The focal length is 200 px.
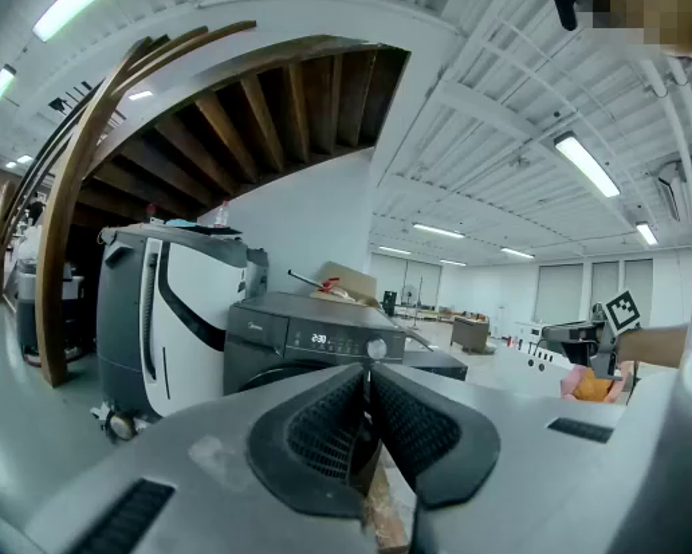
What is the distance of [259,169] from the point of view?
1.811 meters

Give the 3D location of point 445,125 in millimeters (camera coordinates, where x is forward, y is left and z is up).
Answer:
(1521, -952, 1471)

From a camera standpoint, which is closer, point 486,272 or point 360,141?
point 360,141

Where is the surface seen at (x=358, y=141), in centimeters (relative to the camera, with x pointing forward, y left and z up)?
(193.3, -12.2, 147.9)

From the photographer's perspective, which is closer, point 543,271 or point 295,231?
point 295,231

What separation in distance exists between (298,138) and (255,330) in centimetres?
162.5

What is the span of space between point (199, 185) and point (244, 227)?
59.7 cm

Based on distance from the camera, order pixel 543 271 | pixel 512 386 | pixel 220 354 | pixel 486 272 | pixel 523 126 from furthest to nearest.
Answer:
pixel 486 272 > pixel 543 271 > pixel 512 386 > pixel 523 126 > pixel 220 354

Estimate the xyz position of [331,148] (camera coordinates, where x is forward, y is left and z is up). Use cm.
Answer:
(182.7, 15.9, 130.4)

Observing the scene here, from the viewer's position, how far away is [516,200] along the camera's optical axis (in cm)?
238.3

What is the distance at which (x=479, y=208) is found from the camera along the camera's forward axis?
2956mm

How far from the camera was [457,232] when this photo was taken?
13.290 feet

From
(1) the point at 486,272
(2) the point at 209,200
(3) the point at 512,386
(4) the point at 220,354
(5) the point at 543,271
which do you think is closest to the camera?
(4) the point at 220,354

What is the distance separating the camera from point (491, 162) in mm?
1822

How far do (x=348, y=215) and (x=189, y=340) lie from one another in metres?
1.779

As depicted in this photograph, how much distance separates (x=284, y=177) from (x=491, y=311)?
20.521ft

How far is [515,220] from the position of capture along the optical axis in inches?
115.50

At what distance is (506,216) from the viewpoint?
2.928 meters

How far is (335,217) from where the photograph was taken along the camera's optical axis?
2.065 meters

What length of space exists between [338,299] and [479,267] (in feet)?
19.727

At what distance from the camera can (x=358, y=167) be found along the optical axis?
204.8cm

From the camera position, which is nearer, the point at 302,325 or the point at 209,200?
the point at 302,325

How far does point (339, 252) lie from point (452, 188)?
209.4cm
